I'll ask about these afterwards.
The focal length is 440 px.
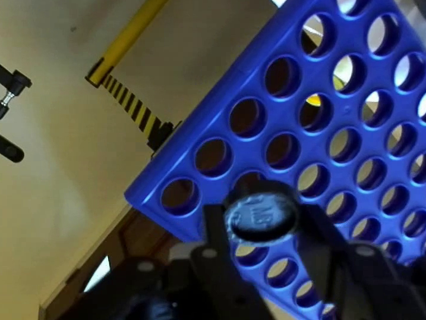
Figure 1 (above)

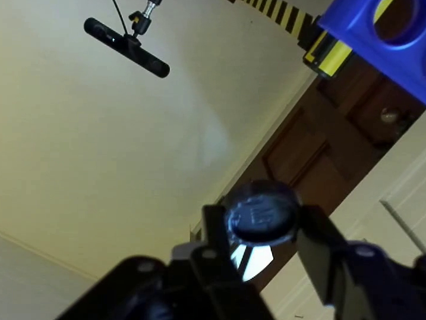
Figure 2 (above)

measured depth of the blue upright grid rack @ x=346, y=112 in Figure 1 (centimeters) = 27.7
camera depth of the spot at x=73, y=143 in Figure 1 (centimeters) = 189.9
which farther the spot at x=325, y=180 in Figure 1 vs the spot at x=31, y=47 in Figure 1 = spot at x=31, y=47 in Figure 1
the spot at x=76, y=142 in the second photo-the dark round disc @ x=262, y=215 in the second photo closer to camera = dark round disc @ x=262, y=215 in the second photo
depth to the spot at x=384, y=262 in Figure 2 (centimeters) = 12.6
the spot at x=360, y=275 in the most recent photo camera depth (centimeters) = 11.3
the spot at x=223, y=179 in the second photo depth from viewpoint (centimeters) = 213.4
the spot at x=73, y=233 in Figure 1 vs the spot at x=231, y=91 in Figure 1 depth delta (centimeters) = 176.9
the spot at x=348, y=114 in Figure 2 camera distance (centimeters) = 150.6
